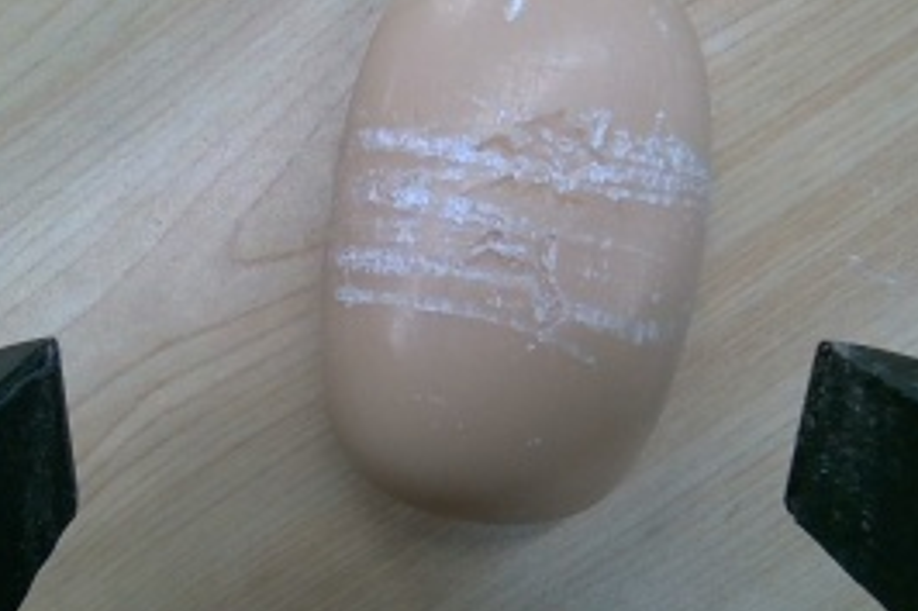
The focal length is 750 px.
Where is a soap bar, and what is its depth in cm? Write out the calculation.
Position in the image: (519, 236)
Edge pixels: (335, 196), (702, 261)
Apparent span = √((702 − 335)² + (261 − 196)²) = 373 px
Actual span ≈ 5.6 cm
Distance = focal length × actual span ÷ apparent span = 750 × 5.6 ÷ 373 = 11.3 cm
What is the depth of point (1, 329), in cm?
13.6
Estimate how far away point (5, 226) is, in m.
0.136
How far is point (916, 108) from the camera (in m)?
0.133
